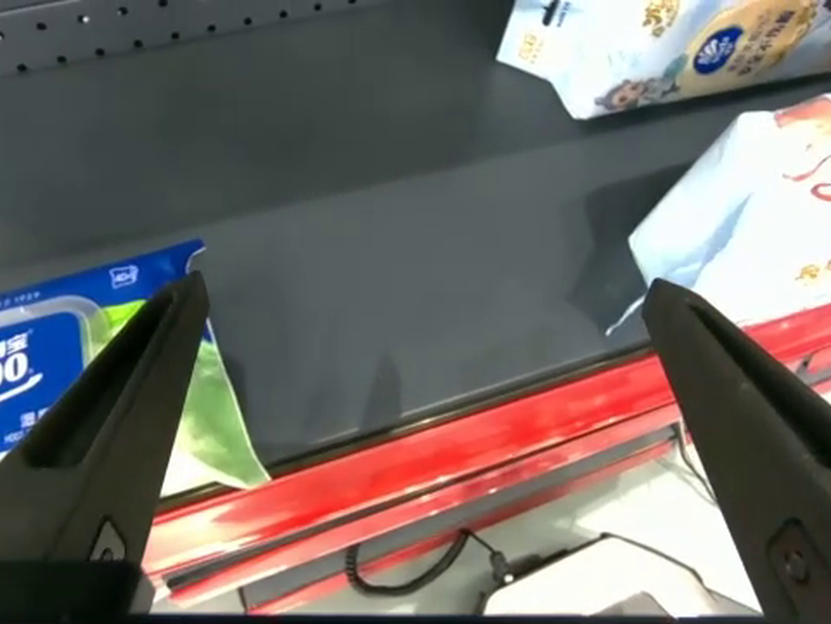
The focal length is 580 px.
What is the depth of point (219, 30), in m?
0.39
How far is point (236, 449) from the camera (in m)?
0.25
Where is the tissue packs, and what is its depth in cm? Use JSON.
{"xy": [821, 191], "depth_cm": 23.8}
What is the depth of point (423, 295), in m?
0.32
